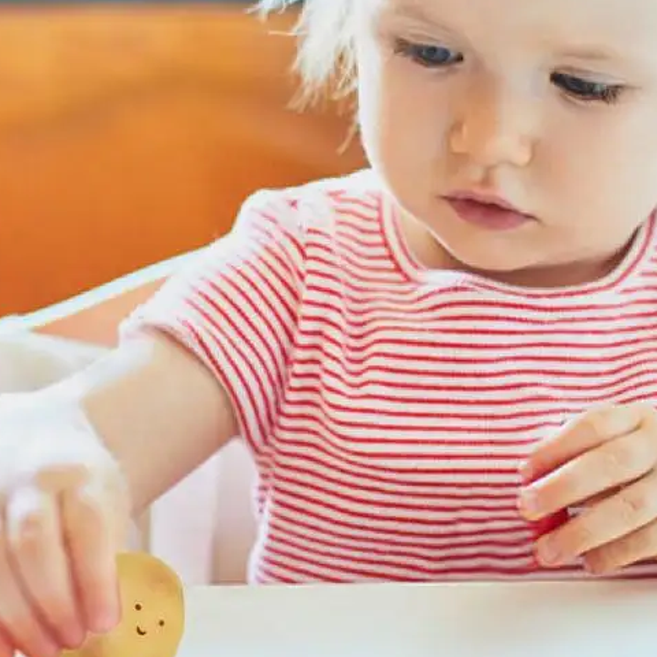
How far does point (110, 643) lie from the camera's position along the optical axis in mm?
468

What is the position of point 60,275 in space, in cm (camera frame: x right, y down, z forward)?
(-38, -8, 226)

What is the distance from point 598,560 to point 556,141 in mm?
185

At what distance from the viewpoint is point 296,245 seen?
2.67ft

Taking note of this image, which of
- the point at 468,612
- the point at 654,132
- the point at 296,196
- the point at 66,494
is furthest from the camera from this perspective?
the point at 296,196

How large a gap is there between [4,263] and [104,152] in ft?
0.72

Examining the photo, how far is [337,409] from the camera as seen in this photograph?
786 millimetres

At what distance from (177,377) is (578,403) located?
20 centimetres

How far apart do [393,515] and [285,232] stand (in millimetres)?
158

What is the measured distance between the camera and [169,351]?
2.49 ft

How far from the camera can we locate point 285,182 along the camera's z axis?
7.42 feet

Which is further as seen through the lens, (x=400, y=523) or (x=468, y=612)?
(x=400, y=523)

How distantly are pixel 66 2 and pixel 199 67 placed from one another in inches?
7.7

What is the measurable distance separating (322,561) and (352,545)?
0.02 m

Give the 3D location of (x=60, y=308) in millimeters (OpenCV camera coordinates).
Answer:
(-142, -10, 836)

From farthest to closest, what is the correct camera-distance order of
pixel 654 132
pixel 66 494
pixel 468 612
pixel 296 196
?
pixel 296 196 > pixel 654 132 > pixel 468 612 > pixel 66 494

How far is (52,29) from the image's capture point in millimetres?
2149

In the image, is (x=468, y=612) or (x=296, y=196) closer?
(x=468, y=612)

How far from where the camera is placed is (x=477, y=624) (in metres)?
0.58

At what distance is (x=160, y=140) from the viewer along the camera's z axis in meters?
2.21

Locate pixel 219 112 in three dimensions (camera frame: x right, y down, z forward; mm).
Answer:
(-151, -299, 2201)

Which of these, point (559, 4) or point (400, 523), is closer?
point (559, 4)

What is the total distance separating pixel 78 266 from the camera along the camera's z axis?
7.40 ft
